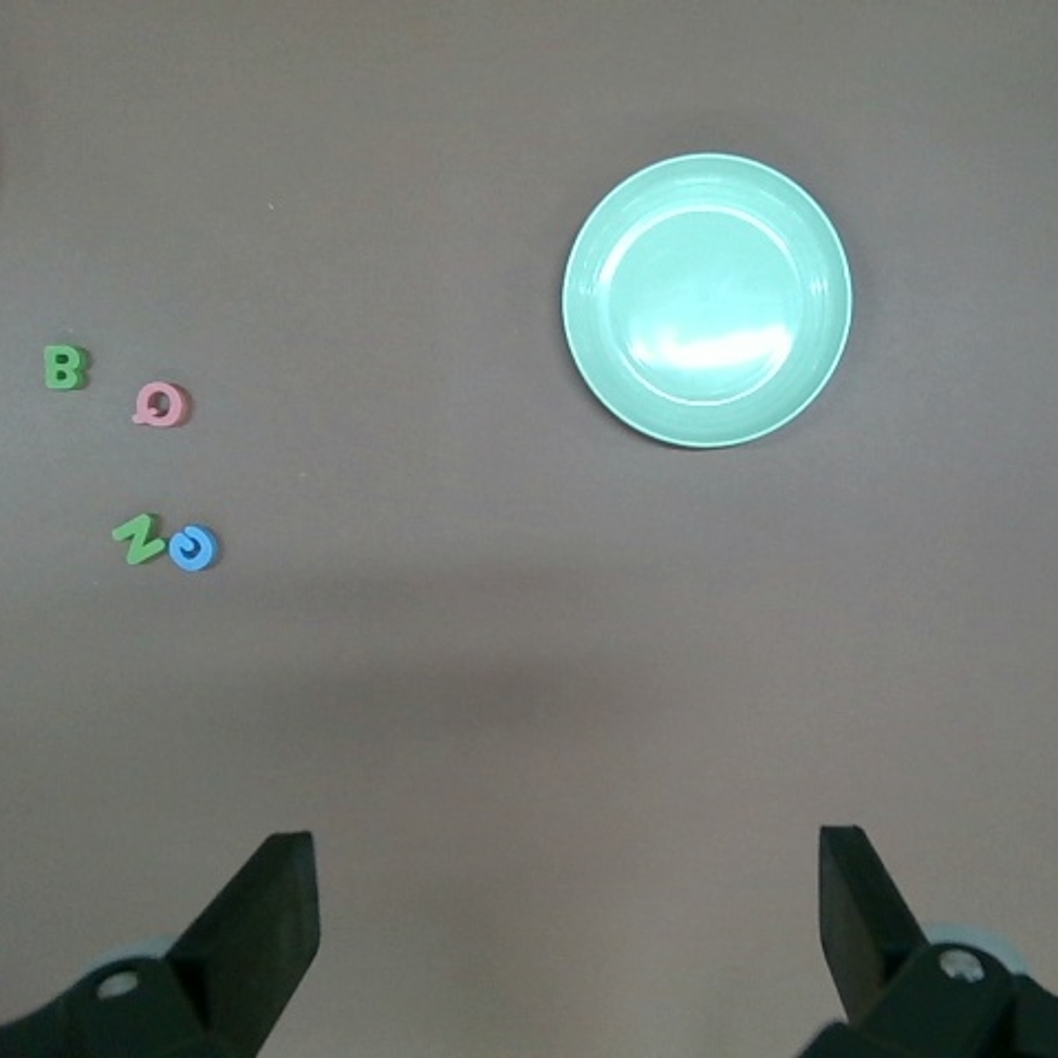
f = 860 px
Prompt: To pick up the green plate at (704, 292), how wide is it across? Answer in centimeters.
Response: 19.7 cm wide.

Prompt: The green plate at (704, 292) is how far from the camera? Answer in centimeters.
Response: 59.8 cm or so.

